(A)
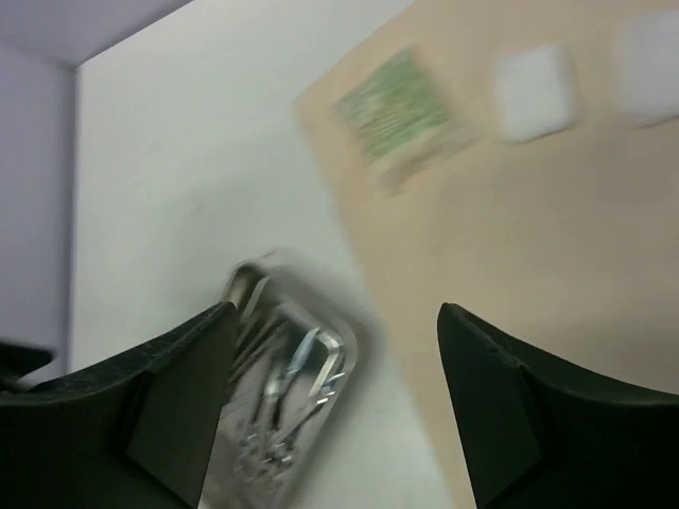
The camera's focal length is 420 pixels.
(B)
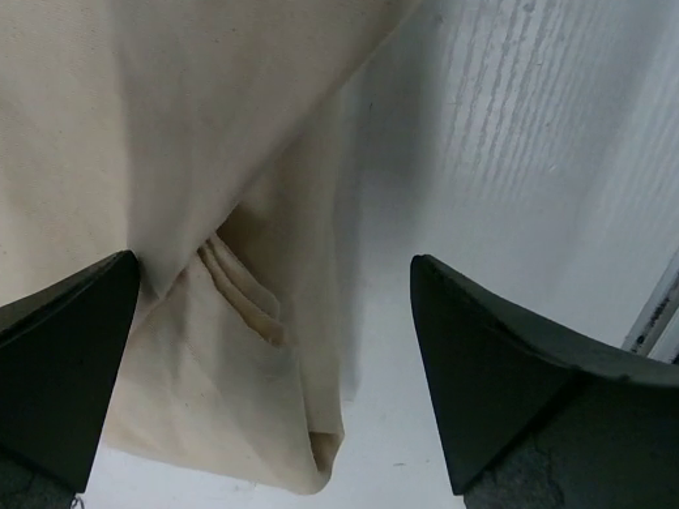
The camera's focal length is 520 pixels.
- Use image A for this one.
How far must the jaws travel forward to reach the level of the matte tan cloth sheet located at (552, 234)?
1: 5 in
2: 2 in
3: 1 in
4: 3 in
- 1: 5 in
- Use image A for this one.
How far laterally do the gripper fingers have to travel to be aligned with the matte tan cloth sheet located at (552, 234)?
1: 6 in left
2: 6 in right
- 2: 6 in right
